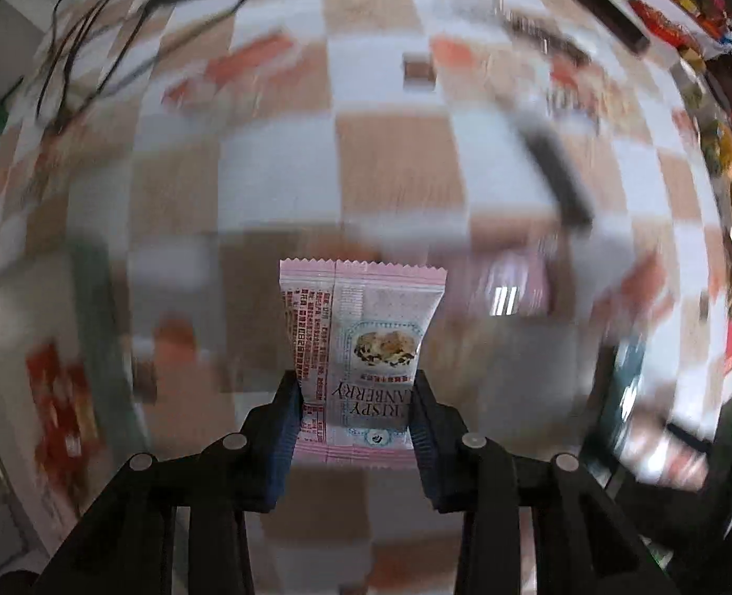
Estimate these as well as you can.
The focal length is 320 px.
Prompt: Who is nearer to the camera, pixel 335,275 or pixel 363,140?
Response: pixel 335,275

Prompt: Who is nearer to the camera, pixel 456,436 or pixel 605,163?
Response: pixel 456,436

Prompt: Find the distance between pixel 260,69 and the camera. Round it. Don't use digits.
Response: sixteen centimetres

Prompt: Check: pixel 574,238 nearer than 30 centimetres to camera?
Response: yes

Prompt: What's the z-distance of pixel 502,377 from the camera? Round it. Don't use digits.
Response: sixteen centimetres

